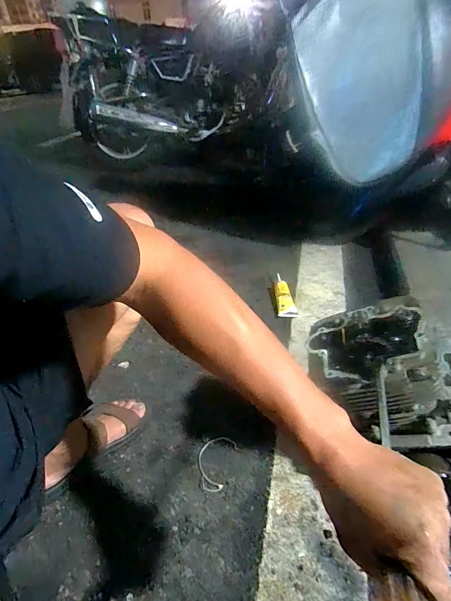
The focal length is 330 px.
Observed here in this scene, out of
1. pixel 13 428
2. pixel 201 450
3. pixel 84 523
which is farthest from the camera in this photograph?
pixel 201 450

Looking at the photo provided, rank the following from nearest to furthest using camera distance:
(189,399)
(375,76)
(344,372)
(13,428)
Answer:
(13,428) < (344,372) < (189,399) < (375,76)

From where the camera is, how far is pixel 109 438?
1.952ft

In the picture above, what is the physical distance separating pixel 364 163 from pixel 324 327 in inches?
29.95

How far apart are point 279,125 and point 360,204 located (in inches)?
15.39

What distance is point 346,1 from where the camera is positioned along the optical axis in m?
0.924

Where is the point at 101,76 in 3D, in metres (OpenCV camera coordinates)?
(-0.710, -1.264, 1.937)

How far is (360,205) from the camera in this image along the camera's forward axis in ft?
3.938

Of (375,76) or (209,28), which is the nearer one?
(375,76)

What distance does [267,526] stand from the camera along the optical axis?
52.7 cm

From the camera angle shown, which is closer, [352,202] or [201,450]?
[201,450]

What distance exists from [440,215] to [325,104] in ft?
1.841

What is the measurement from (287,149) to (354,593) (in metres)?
1.224

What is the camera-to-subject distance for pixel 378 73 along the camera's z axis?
983 mm

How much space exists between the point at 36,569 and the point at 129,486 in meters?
0.173

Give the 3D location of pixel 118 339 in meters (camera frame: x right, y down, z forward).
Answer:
(-0.161, 0.060, 0.486)

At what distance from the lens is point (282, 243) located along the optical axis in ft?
4.507

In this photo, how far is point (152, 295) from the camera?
290mm

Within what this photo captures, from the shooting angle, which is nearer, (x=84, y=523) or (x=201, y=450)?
(x=84, y=523)

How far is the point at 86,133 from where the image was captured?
6.761ft

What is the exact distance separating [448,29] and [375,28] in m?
0.168

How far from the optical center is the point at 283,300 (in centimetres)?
102.0

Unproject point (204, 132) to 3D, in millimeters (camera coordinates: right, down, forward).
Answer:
(-130, -984, 2028)
